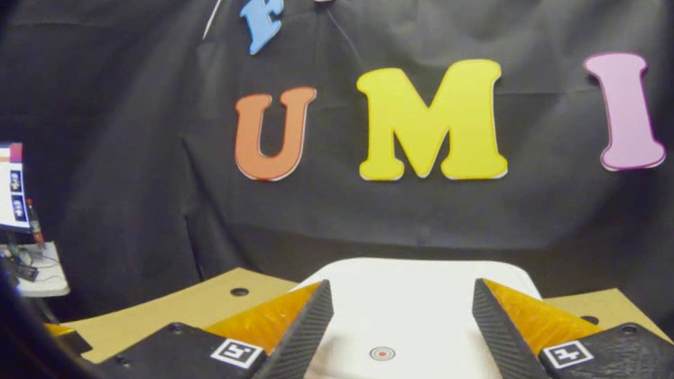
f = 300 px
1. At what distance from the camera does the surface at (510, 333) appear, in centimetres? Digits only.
8.4
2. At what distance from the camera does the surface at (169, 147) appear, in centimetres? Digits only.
99.0
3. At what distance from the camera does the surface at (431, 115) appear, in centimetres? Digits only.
60.3
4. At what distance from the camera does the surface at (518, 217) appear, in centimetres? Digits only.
52.1
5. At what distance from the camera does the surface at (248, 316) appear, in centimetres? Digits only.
11.7
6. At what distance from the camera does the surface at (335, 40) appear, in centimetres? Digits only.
72.7
